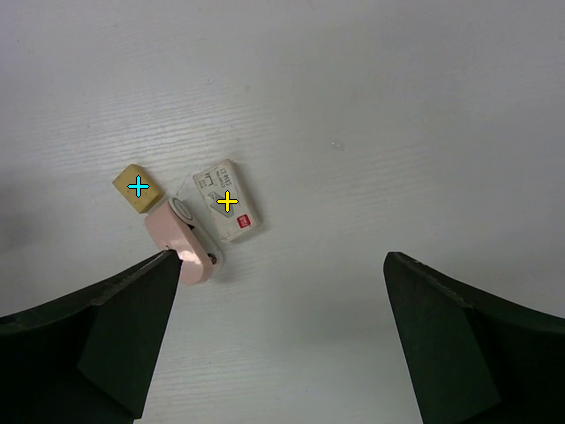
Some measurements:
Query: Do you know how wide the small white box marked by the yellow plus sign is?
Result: 3.0 cm.
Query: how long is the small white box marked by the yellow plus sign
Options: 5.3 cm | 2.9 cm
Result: 5.3 cm
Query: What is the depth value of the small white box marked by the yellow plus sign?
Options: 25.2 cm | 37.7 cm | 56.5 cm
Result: 25.2 cm
